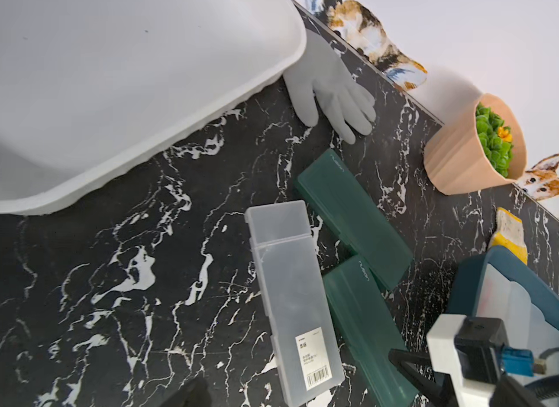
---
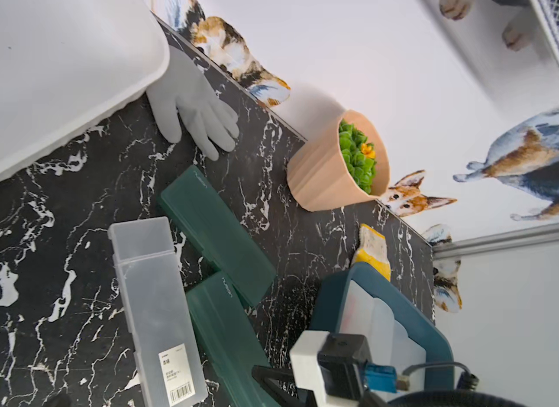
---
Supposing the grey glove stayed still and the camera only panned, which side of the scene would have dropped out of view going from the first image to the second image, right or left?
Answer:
left
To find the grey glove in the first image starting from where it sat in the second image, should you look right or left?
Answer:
right
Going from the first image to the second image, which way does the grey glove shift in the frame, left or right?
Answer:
left
